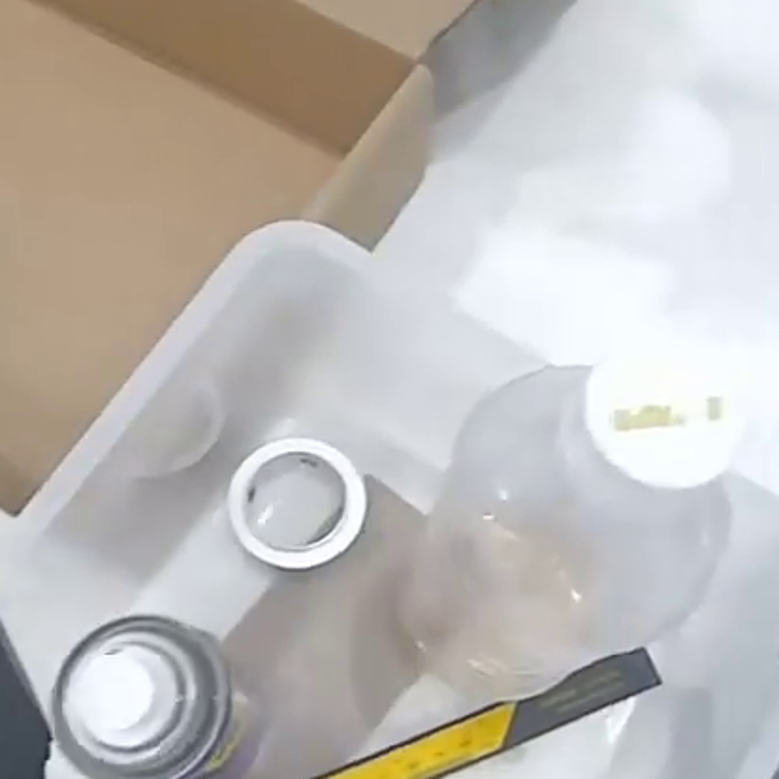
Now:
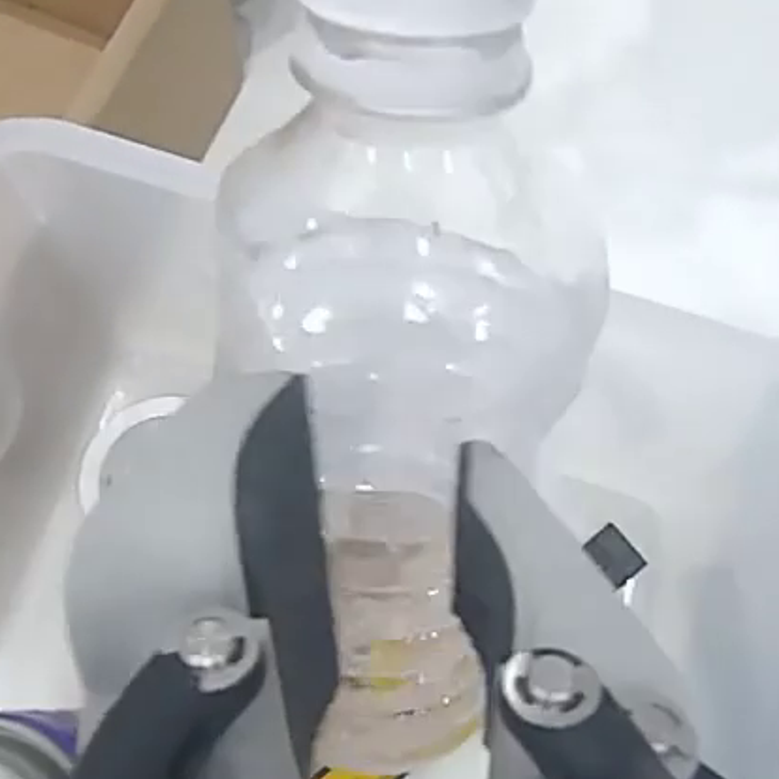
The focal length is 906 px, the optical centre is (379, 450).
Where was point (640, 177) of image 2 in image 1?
[715, 297]
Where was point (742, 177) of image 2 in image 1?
out of view
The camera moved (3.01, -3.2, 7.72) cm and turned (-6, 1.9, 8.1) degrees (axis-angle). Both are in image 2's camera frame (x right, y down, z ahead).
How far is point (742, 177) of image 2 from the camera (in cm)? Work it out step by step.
Same point in image 1: out of view, so can't triangulate
Depth by eye ≈ 29.5 cm
